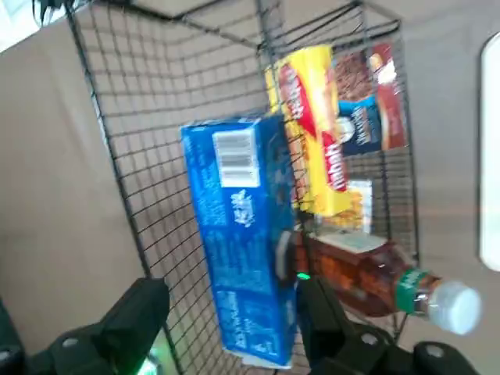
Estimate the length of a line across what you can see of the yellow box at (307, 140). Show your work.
Physical size ≈ 19.4 cm
Edges: (297, 51), (317, 213)
Size in the image = √((317 − 297)² + (213 − 51)²) = 163 px
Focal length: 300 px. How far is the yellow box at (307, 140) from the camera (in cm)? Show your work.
Distance = focal length × physical size / size in the image = 300 × 19.4 / 163 = 35.7 cm
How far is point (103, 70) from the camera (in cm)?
70.9
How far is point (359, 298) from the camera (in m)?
0.319
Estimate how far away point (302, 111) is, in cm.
35.7
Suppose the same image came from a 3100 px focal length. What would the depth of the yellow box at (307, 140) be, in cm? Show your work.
Distance = focal length × physical size / size in the image = 3100 × 19.4 / 163 = 369.0 cm
